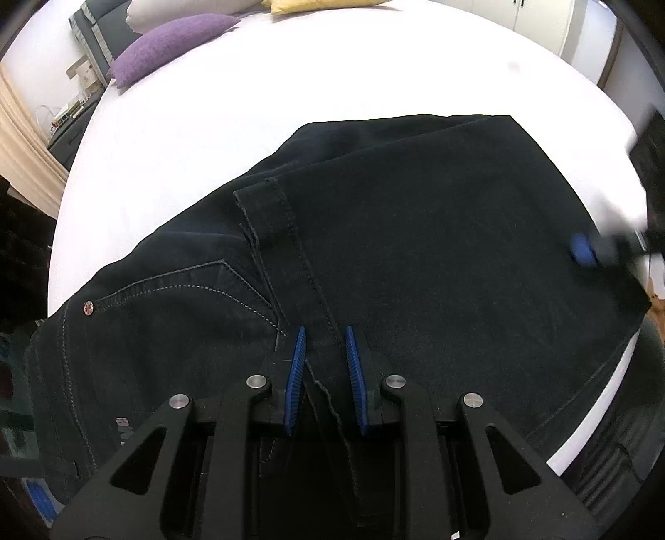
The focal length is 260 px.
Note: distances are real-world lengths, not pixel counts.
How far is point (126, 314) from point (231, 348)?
7.7 centimetres

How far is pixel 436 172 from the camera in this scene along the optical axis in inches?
5.67

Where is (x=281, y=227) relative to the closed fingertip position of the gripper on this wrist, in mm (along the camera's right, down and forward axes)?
(-23, -62, 1)

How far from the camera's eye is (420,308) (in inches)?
4.76

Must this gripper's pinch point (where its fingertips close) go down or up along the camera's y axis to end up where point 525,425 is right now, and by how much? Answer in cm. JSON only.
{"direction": "down", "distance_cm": 4.6}

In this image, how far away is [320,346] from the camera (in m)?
0.11

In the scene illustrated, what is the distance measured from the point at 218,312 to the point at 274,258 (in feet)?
0.13

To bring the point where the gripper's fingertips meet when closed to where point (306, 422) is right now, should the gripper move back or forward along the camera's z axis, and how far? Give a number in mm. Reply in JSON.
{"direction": "back", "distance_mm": 30}

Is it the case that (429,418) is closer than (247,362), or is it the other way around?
(429,418)

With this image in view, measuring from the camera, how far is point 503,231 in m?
0.14

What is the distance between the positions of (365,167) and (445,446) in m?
0.14

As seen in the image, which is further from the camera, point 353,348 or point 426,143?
point 426,143

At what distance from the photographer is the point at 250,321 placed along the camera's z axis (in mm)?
122

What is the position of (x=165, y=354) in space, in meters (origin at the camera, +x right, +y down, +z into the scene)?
(-0.088, 0.041, 0.119)

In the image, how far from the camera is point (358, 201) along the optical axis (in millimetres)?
137

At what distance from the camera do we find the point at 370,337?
0.12 meters

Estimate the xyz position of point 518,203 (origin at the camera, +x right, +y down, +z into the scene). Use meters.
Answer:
(0.137, -0.054, 0.142)

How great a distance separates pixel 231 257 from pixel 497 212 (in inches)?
6.54

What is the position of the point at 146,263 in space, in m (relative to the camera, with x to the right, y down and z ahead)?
(-0.109, -0.010, 0.131)

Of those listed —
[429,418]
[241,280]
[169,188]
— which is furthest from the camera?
[169,188]

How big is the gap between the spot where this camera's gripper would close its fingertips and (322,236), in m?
0.06

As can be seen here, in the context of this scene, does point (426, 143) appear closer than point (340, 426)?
No

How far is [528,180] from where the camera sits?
14.6cm

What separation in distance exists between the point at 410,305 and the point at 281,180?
0.313 ft

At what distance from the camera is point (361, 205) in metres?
0.14

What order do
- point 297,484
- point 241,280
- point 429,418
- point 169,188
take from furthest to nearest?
1. point 169,188
2. point 241,280
3. point 297,484
4. point 429,418

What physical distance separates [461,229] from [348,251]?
0.07 meters
